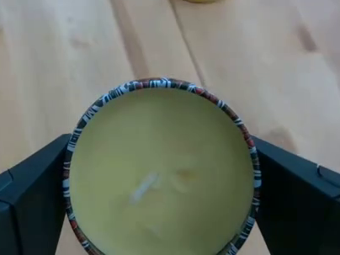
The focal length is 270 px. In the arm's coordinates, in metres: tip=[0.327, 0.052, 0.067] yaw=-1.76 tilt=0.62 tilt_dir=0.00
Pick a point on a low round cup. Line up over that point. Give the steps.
Low round cup: pixel (160, 167)
Spot straight below the gripper: (160, 147)
Gap right in the picture: about 0.001 m
Gap up in the picture: about -0.008 m
Picture right, in the arm's axes = (cos(yaw), sin(yaw)) = (cos(-1.76), sin(-1.76)) = (-0.188, -0.982)
Picture up, in the arm's axes = (-sin(yaw), cos(yaw)) = (0.982, -0.188)
Move = gap right * picture right + gap up * picture up = 0.001 * (-0.188, -0.982) + (-0.008) * (0.982, -0.188) = (-0.008, 0.001) m
Goal = tip + move = (0.327, 0.052) + (-0.008, 0.001) = (0.319, 0.053) m
Distance to move = sqrt((-0.008)^2 + 0.001^2) = 0.008 m
Already lined up (within 0.02 m)? 0.008 < 0.02, so yes
